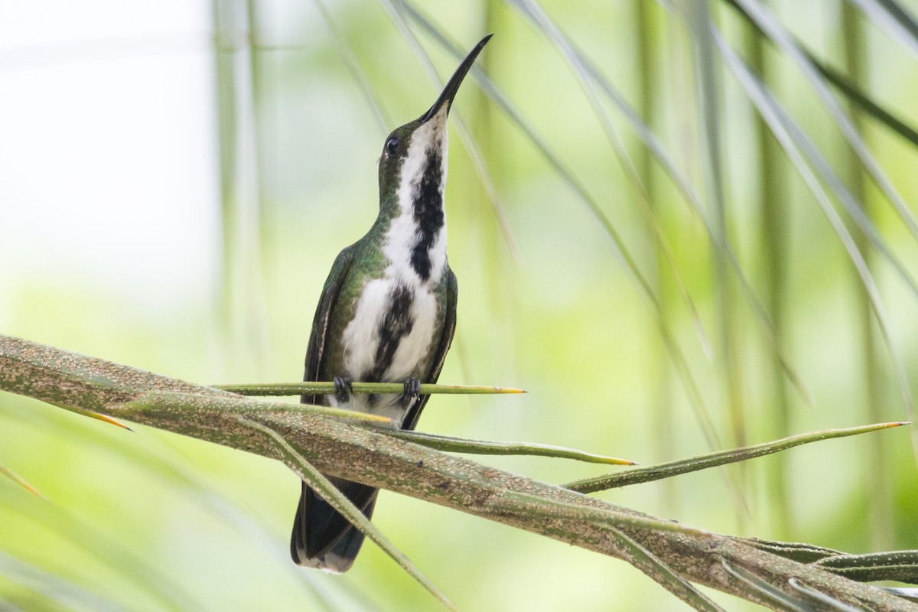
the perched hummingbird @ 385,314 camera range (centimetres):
28
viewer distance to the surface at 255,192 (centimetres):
17
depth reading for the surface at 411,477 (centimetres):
16
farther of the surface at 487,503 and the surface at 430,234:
surface at 430,234
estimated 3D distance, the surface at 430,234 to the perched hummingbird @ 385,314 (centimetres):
2
